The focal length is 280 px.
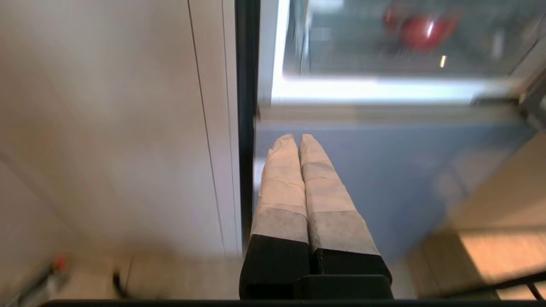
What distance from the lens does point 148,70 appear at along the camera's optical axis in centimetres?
50.0

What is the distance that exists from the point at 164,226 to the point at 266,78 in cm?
65.4

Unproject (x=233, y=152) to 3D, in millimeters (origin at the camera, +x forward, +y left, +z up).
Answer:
(691, 102, 6)

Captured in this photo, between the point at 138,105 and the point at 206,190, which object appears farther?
the point at 206,190

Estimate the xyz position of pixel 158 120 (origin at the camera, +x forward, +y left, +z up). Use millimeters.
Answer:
(586, 248, 72)

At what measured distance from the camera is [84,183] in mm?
702

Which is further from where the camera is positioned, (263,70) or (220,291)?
(220,291)

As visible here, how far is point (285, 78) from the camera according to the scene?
0.526 m

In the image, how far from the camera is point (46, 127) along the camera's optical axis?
56.0 centimetres

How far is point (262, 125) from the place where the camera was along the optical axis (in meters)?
0.523

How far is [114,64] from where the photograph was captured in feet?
1.586

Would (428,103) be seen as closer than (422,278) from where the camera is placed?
Yes

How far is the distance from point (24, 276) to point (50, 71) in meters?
0.967

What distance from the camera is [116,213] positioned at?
81.8 centimetres

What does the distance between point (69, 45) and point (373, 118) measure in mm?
559

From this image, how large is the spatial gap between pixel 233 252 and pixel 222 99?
2.522 feet

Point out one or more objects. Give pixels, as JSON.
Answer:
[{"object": "drawer", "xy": [384, 47]}]

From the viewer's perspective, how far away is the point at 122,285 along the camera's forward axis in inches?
40.61
